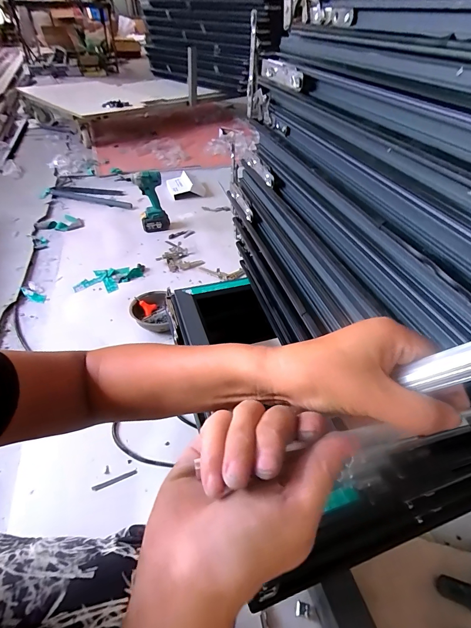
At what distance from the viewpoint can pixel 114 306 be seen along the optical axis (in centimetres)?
118.3

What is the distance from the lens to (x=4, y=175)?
2077mm

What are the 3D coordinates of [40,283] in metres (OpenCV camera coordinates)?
(-0.735, -0.114, 1.232)

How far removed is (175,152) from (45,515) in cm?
221.2

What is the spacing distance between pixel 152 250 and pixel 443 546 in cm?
131.6

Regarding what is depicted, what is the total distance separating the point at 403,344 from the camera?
0.205 metres

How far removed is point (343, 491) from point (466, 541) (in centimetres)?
48.3

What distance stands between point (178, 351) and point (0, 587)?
320mm

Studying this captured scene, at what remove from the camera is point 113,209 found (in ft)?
5.603

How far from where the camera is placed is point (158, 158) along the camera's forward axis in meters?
2.330

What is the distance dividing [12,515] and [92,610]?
1.769ft

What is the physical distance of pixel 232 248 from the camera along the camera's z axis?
1445mm

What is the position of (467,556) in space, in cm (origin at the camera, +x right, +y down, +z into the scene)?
(46.1, 48.1, 65.0)

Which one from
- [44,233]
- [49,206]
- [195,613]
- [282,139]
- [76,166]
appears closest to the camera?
[195,613]

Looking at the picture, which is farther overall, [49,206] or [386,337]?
[49,206]

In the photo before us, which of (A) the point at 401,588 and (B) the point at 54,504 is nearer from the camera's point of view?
(A) the point at 401,588

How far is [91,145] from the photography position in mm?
2443

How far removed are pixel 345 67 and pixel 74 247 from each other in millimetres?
1368

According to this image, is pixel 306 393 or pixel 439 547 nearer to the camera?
pixel 306 393

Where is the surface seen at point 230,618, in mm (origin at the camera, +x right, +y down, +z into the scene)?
(-2, 140, 150)

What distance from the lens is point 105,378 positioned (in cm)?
31.2

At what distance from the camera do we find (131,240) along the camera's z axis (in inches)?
57.75

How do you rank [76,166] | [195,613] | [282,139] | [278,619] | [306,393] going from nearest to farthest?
[195,613]
[306,393]
[282,139]
[278,619]
[76,166]
